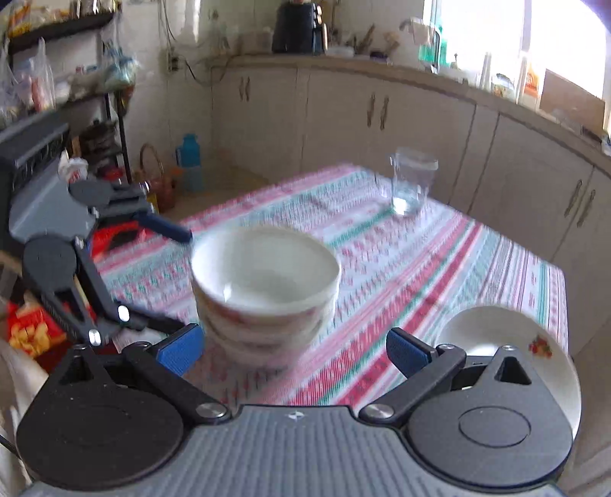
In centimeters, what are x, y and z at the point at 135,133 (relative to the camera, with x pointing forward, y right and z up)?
(136.2, -95.3, 76.3)

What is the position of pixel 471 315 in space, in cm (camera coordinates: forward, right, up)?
(23.6, 17.0, -5.1)

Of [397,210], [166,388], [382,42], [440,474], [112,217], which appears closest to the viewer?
[440,474]

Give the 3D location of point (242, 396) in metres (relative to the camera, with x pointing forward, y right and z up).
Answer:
(0.206, -0.043, -0.106)

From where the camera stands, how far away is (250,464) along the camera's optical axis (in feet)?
0.13

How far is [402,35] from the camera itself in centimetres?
105.9

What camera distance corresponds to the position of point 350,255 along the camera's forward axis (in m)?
0.37

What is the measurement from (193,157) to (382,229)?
1465mm

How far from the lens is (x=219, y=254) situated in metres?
0.22

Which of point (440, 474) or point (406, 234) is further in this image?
point (406, 234)

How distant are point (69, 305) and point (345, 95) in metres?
1.20

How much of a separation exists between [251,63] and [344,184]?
121.0 centimetres

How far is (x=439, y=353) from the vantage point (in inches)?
3.46

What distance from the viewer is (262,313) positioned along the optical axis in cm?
16.0

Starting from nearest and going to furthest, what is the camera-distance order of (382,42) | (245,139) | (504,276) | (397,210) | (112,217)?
(112,217)
(504,276)
(397,210)
(382,42)
(245,139)

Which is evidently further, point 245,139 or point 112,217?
point 245,139

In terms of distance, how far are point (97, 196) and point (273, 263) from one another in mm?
170

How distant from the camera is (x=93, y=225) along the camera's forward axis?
0.18 metres

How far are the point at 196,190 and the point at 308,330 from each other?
1624 millimetres

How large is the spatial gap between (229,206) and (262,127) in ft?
3.88

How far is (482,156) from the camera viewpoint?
0.77 metres

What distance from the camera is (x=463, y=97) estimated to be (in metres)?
0.71

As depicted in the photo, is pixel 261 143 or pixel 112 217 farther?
pixel 261 143
